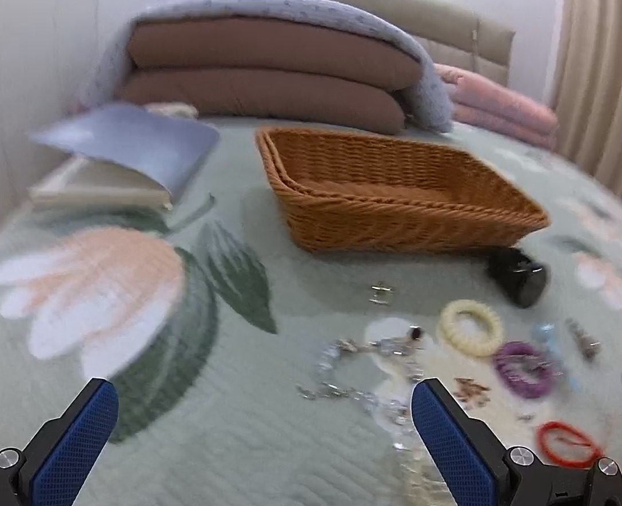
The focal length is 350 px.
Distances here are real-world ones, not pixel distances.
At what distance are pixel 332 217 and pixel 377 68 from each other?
0.593m

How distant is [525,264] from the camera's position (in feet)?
0.907

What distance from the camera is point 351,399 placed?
0.593ft

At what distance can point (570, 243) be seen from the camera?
43.8cm

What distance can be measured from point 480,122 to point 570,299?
1.213m

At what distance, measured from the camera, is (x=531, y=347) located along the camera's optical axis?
23.1cm

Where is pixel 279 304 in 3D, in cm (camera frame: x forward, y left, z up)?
(23.5, 2.1, -3.5)

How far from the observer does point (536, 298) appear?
279 mm

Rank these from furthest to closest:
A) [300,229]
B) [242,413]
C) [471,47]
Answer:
[471,47], [300,229], [242,413]

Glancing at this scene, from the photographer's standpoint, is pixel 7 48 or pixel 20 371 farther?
pixel 7 48

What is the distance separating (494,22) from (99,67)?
2099 mm

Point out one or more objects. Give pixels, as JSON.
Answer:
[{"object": "cream coiled hair tie", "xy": [471, 328]}, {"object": "silver chain bracelet", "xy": [349, 368]}, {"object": "purple coiled hair tie", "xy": [523, 370]}]

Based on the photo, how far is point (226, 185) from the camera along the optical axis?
14.97 inches

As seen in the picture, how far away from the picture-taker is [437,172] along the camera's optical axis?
1.440 ft

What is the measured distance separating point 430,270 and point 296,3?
61.0cm

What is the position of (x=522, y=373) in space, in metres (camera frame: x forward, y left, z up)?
(0.215, -0.159, -0.083)

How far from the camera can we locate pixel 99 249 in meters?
0.255

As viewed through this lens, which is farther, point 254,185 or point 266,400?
point 254,185
